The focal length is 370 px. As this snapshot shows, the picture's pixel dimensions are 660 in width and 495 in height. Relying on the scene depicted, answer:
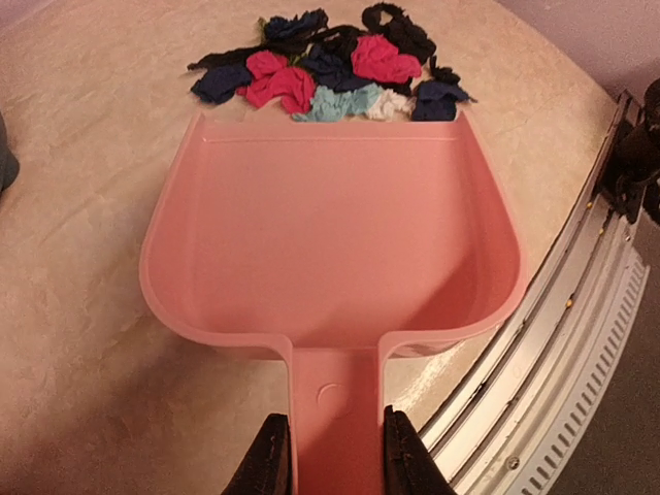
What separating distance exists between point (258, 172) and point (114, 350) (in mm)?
164

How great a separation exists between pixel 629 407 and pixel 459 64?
1.359 feet

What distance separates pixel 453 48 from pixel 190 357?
0.429 meters

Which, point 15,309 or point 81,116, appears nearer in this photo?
point 15,309

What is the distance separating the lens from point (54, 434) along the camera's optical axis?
0.602 ft

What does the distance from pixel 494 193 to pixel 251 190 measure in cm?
10.6

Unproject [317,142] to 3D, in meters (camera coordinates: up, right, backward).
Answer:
(0.051, -0.007, -0.173)

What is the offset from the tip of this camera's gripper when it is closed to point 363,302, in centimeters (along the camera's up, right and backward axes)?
(2.9, 1.1, -4.7)

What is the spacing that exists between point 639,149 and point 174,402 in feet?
1.771

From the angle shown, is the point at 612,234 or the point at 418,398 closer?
the point at 418,398

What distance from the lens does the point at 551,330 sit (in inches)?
10.40

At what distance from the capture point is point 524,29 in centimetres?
44.5

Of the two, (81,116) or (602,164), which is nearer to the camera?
(81,116)

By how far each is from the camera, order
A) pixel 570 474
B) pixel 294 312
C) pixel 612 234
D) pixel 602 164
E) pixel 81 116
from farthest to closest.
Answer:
pixel 602 164 → pixel 612 234 → pixel 81 116 → pixel 570 474 → pixel 294 312

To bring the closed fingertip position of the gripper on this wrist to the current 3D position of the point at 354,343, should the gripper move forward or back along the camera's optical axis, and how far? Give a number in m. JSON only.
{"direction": "forward", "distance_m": 0.040}

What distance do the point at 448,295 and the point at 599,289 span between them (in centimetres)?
25.9

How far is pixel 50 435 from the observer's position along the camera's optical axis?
0.598 feet

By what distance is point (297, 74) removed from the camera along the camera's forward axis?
0.305 metres

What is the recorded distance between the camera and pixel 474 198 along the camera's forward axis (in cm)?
15.4

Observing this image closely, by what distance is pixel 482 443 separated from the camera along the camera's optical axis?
22.4 cm

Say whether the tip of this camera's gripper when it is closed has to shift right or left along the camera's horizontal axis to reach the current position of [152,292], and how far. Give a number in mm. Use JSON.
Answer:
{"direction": "left", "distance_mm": 59}

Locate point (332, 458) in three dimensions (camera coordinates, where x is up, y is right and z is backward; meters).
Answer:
(-0.050, 0.000, -0.077)

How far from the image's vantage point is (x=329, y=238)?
5.99 inches

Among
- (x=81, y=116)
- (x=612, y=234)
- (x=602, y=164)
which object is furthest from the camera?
(x=602, y=164)

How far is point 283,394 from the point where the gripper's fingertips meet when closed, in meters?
0.141

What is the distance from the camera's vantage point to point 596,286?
0.940ft

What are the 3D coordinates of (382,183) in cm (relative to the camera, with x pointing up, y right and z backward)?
(2.9, 2.3, -16.3)
